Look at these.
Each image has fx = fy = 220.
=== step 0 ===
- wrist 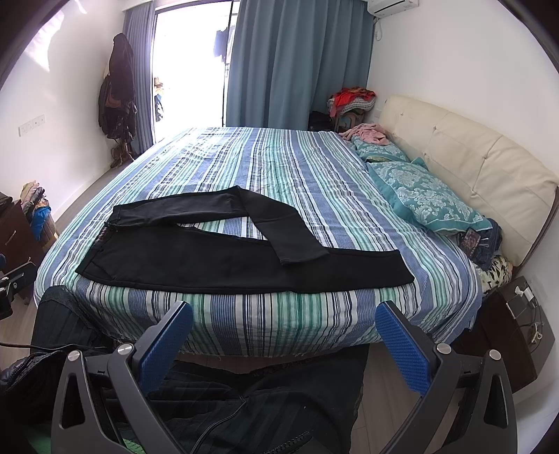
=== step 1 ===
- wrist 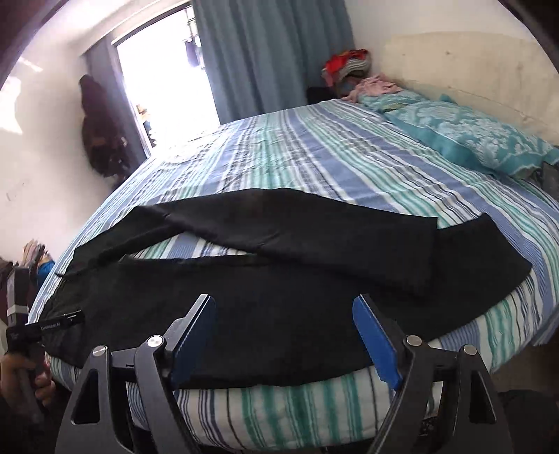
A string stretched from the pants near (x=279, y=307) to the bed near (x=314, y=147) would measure 595 mm.
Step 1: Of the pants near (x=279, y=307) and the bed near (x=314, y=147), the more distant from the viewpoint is the bed.
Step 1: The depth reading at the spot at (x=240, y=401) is 143 mm.
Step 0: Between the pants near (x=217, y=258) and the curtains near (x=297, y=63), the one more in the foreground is the pants.
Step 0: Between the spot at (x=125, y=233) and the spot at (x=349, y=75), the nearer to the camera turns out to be the spot at (x=125, y=233).
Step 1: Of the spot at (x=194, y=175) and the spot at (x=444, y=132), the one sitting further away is the spot at (x=194, y=175).
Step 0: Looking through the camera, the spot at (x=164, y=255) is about 486 mm away.
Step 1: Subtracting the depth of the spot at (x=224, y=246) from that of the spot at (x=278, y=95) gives 1570 mm.
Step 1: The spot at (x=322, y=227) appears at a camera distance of 296 mm.
